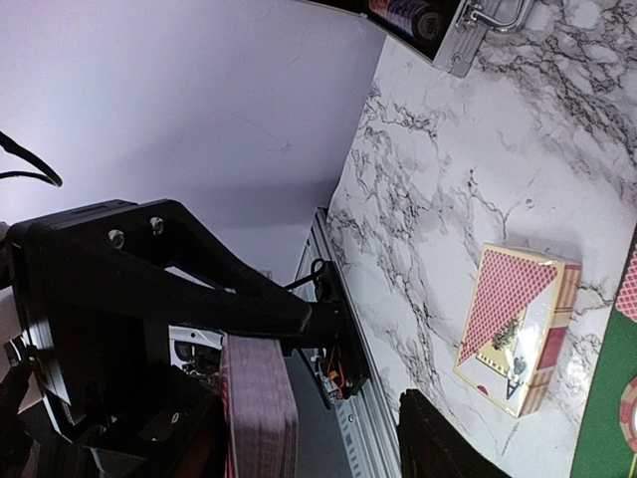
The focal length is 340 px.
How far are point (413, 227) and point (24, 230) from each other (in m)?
0.300

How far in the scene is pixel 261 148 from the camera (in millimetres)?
515

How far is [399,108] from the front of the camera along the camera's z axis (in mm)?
355

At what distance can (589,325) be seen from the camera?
0.134m

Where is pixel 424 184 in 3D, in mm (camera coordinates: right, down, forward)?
(105, -48, 303)

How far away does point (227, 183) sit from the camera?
1.770ft

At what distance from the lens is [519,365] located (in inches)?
6.16

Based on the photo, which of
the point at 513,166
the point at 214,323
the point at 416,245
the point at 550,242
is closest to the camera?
the point at 214,323

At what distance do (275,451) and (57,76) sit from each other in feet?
1.750

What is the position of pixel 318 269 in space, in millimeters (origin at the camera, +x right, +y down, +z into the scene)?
(12, 52, 546)

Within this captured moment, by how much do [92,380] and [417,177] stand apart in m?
0.301

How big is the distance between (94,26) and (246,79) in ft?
0.767

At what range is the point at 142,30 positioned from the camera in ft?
1.187

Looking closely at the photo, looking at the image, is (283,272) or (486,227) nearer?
(486,227)

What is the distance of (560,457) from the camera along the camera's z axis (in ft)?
0.420

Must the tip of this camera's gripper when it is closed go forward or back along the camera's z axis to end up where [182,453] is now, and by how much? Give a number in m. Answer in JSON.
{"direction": "back", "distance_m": 0.033}

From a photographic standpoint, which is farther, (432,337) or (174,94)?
(174,94)

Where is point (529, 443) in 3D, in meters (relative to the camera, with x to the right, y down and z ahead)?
(0.133, 0.126, 0.153)

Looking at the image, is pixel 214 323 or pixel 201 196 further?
pixel 201 196

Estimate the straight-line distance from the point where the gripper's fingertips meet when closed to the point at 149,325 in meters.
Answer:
0.086

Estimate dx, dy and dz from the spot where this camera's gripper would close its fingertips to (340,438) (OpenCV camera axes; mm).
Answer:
(40, 219, 312)

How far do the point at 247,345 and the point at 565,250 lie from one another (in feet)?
0.578

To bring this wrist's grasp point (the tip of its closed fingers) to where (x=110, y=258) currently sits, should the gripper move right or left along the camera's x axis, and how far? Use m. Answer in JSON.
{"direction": "left", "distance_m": 0.055}

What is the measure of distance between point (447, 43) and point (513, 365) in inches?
9.19

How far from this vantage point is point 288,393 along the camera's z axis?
7.0cm

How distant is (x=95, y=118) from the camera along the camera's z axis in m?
0.415

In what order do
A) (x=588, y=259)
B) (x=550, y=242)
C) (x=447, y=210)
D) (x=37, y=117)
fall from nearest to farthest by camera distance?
(x=588, y=259), (x=550, y=242), (x=447, y=210), (x=37, y=117)
